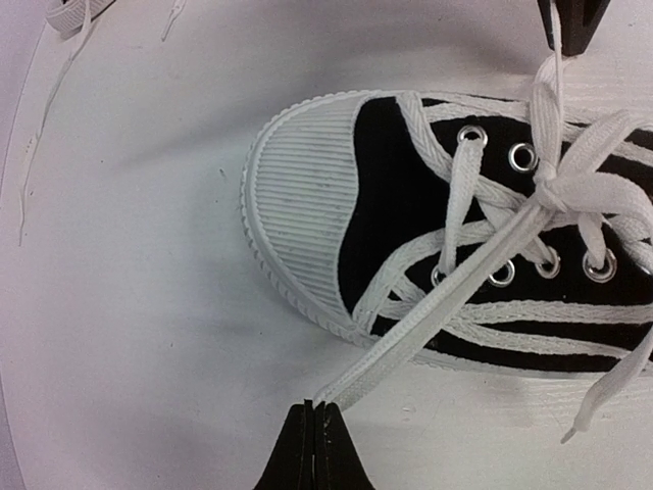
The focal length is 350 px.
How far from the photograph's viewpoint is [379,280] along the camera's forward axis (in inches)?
3.95

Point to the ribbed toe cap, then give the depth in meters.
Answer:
(301, 209), 0.111 meters

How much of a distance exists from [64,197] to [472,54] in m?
0.290

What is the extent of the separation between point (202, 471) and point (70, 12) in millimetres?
403

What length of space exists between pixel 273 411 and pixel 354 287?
0.291ft

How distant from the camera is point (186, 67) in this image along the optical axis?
19.1 centimetres

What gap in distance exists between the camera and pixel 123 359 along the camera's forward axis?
0.186 meters

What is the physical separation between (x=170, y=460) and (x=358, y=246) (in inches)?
7.06

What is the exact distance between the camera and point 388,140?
0.100 m

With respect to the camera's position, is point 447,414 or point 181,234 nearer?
point 447,414

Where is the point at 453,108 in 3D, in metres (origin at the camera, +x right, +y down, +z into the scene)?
(0.040, -0.038, 0.091)

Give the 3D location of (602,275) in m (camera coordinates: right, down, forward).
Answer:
(0.067, 0.008, 0.062)

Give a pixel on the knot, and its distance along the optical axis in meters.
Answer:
(552, 193), 0.069 meters

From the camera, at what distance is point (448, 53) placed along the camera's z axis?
0.139 metres

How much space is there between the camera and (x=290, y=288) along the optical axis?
11.3 cm

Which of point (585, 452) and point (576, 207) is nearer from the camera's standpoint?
point (576, 207)

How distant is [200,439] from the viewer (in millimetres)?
163

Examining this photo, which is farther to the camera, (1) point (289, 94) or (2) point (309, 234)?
(1) point (289, 94)

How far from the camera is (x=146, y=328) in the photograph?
0.181 m
